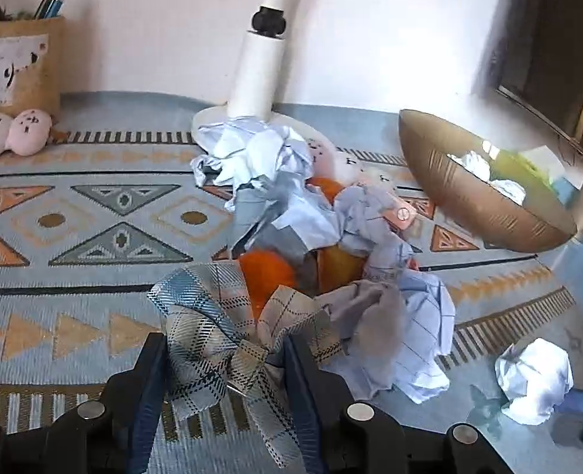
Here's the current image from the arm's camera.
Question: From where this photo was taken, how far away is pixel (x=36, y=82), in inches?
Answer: 10.1 in

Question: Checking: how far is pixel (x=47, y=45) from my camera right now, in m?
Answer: 0.246 m

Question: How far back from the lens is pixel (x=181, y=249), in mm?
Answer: 219 mm

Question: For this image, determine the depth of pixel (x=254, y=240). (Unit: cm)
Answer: 20.4 cm

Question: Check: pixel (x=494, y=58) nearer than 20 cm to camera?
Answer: No

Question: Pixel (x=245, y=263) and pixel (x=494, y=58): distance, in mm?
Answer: 540 mm

